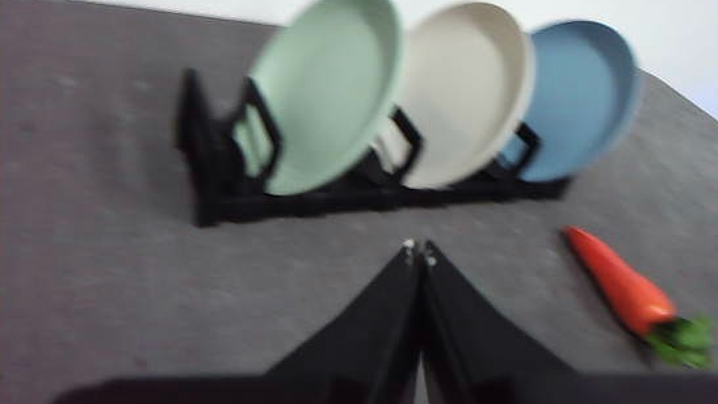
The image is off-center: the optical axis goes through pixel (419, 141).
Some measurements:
<question>Suppose the fingertips of the gripper sit at the origin. Along the camera axes, x forward, y left, z up, where is the stubby orange-red toy carrot, in inches?</question>
<answer>14.5, -7.3, -4.4</answer>
